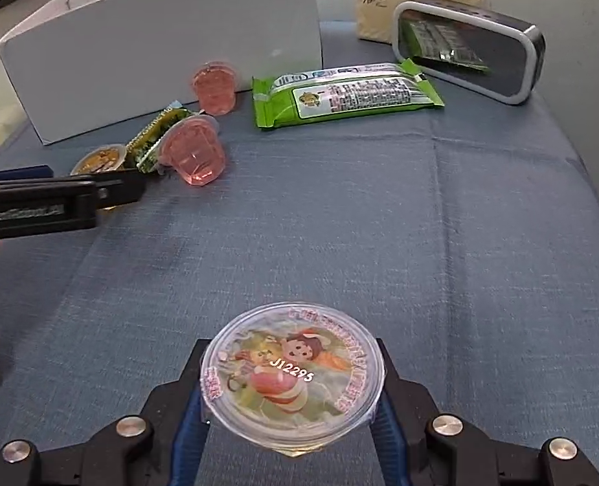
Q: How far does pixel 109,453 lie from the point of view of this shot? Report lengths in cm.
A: 6.3
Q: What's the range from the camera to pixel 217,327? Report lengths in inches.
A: 7.5
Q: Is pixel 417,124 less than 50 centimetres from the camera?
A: yes
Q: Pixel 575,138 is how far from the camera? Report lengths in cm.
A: 59.1
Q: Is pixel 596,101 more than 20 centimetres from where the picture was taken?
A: yes
